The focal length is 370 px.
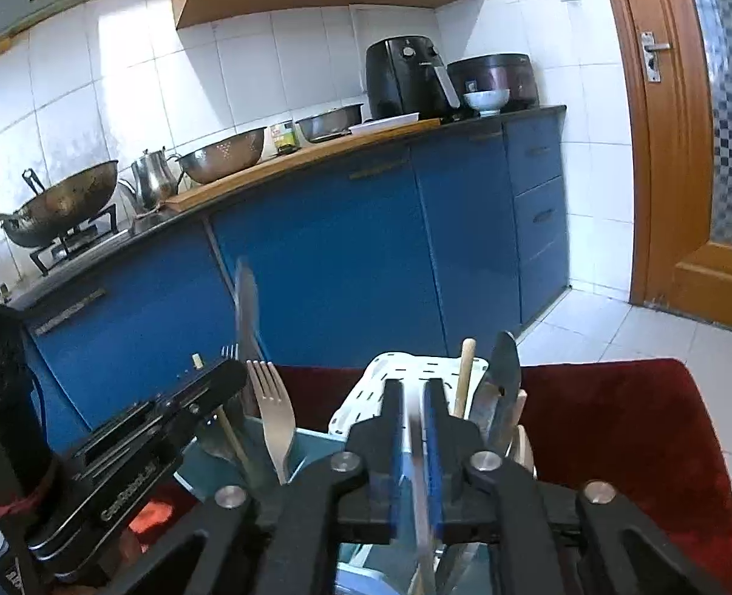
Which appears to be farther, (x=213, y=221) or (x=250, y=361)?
(x=213, y=221)

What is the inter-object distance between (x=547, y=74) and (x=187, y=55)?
4.212ft

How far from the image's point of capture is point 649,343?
1047mm

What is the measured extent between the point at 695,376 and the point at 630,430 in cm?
101.0

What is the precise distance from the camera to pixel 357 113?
1.01 metres

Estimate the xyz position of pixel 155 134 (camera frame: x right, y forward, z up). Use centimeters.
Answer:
(-64.2, 90.4, 47.4)

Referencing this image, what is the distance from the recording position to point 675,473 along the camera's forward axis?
0.20 meters

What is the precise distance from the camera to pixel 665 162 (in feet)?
2.99

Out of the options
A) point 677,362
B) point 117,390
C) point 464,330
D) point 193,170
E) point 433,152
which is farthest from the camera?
point 464,330

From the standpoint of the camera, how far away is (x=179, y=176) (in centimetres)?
89.3

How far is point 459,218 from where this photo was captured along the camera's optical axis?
96.5 centimetres

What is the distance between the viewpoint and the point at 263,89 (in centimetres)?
105.9

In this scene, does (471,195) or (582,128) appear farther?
(582,128)

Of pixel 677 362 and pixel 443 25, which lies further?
pixel 443 25

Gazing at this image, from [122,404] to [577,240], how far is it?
1630mm

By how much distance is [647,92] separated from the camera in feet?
2.77

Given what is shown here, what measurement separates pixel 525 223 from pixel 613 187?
0.42 meters

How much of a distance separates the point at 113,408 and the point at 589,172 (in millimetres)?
1625

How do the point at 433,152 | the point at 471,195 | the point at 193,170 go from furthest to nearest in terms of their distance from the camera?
the point at 471,195 → the point at 433,152 → the point at 193,170

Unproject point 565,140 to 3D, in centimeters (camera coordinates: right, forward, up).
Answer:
(76.5, 120.9, 62.0)

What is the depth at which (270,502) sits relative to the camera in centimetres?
7.2

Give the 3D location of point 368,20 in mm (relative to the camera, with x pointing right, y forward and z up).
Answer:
(-27, 1178, 1092)

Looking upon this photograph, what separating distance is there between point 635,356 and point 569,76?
106.4cm
